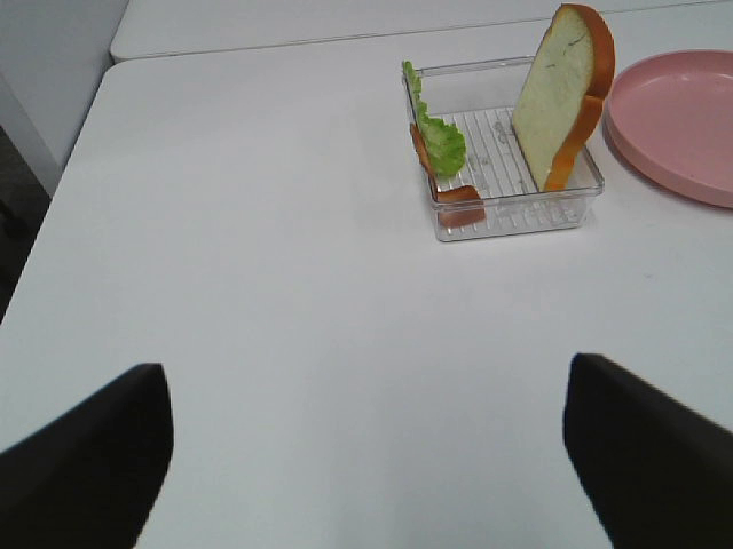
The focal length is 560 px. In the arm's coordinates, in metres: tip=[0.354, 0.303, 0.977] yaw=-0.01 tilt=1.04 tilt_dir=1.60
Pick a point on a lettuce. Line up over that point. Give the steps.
Lettuce: at (440, 142)
Spot straight below the gripper: below the image
Error right in the image ≈ 0.060 m
Error up in the image ≈ 0.328 m
Image right, in the arm's axes = (cos(yaw), sin(yaw)) = (cos(-0.01), sin(-0.01)) = (1.000, -0.010)
Image up, in the arm's axes = (-sin(yaw), cos(yaw)) = (0.010, 1.000)
Move = error right × image right + error up × image up = 0.060 × (1.000, -0.010) + 0.328 × (0.010, 1.000) = (0.063, 0.327) m
New position = tip + move = (0.354, 0.303) + (0.063, 0.327) = (0.417, 0.630) m
Distance to move = √(0.063² + 0.327²) = 0.333 m
Lined up to begin with (within 0.02 m)? 0.333 ≥ 0.02, so no
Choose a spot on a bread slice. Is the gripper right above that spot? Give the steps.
Bread slice: at (562, 97)
Spot straight below the gripper: below the image
Error right in the image ≈ 0.153 m
Error up in the image ≈ 0.325 m
Image right, in the arm's axes = (cos(yaw), sin(yaw)) = (cos(-0.01), sin(-0.01)) = (1.000, -0.010)
Image up, in the arm's axes = (-sin(yaw), cos(yaw)) = (0.010, 1.000)
Move = error right × image right + error up × image up = 0.153 × (1.000, -0.010) + 0.325 × (0.010, 1.000) = (0.156, 0.323) m
New position = tip + move = (0.354, 0.303) + (0.156, 0.323) = (0.510, 0.626) m
Distance to move = √(0.156² + 0.323²) = 0.359 m
Lined up (within 0.02 m)? 0.359 ≥ 0.02, so no
